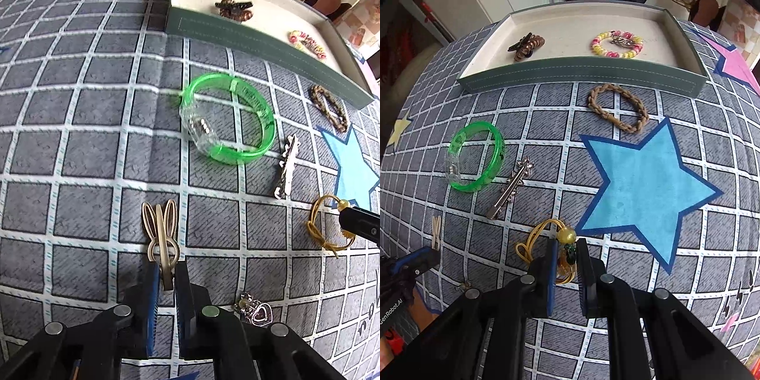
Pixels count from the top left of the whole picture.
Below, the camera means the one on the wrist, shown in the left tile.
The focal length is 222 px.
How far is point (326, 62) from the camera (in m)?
0.204
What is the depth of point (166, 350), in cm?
12.7
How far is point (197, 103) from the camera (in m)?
0.157
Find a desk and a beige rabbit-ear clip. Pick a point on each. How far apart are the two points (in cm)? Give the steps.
Desk: pixel (21, 166), depth ~ 13.0 cm
Beige rabbit-ear clip: pixel (161, 233), depth ~ 13.6 cm
Gap across the image ~ 11.0 cm
Depth gap = 13.6 - 13.0 = 0.6 cm
Distance = sqrt(gap across the image**2 + depth gap**2) = sqrt(11.0**2 + 0.6**2) = 11.0 cm
